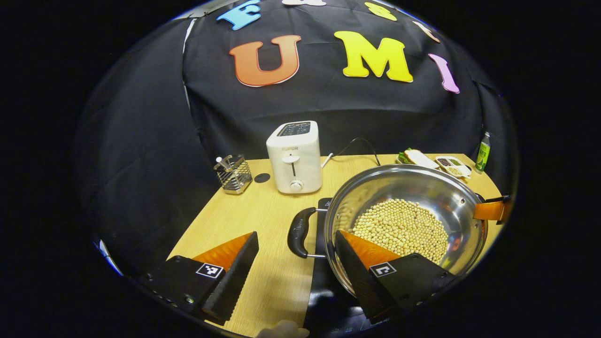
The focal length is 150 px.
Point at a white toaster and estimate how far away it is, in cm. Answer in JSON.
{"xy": [293, 142], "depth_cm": 30.6}
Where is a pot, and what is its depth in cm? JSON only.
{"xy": [410, 182], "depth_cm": 22.2}
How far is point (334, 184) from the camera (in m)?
0.398
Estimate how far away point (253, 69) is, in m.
0.463
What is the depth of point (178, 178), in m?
0.497
